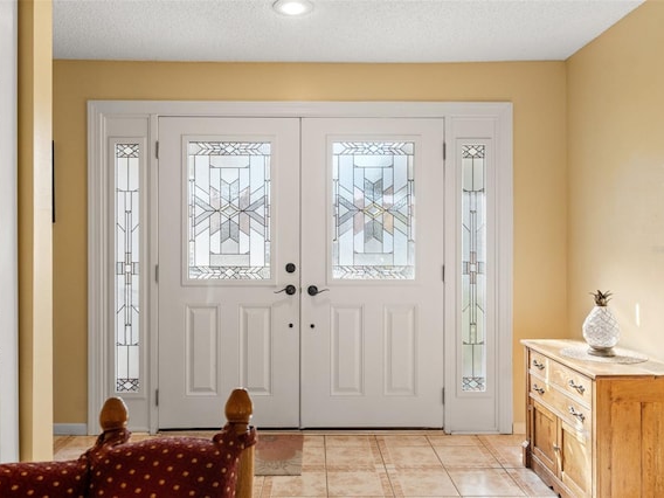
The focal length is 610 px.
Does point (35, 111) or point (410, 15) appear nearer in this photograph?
point (35, 111)

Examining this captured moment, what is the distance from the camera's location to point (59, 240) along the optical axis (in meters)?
3.92

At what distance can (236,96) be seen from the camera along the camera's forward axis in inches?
156

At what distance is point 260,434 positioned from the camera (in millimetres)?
3962

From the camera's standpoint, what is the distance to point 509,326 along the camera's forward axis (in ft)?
13.2

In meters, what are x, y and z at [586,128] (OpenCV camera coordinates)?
(1.54, -0.73, 3.71)

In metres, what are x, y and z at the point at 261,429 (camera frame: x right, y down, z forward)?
(-0.47, 1.19, 4.00)

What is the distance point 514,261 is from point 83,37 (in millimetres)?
3006

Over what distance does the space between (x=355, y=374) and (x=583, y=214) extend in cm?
176

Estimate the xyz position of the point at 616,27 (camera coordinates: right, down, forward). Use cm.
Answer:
(155, -121, 335)

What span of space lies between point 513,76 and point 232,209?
205cm

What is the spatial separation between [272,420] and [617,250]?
2.35m

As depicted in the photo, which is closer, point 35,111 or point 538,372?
point 35,111

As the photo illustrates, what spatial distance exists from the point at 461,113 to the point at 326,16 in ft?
3.99

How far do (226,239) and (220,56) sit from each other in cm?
117

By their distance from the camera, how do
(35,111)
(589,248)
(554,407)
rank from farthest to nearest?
(589,248) → (554,407) → (35,111)

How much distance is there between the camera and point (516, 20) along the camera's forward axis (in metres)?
3.30

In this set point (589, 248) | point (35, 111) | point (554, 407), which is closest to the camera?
point (35, 111)

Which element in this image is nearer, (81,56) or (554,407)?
(554,407)

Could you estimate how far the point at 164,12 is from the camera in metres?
3.17

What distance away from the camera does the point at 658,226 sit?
294cm

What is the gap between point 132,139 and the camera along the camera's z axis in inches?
156

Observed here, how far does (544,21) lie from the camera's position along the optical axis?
3324 mm
